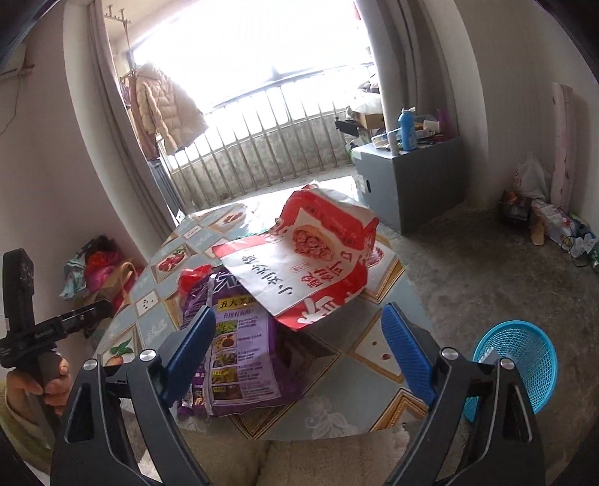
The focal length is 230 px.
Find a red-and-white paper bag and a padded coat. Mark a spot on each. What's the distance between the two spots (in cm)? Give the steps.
Red-and-white paper bag: at (303, 258), depth ≈ 30.6 cm
Padded coat: at (165, 108), depth ≈ 150.1 cm
Gap in the image plane ≈ 169.1 cm
Depth gap = 150.1 - 30.6 = 119.5 cm
Total distance = sqrt(gap in the image plane^2 + depth gap^2) = sqrt(169.1^2 + 119.5^2) = 207.1 cm
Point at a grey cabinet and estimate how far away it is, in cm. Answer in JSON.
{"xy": [423, 180], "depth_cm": 96.0}
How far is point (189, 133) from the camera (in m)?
1.742
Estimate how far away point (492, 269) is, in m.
0.697
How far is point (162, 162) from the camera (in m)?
1.667
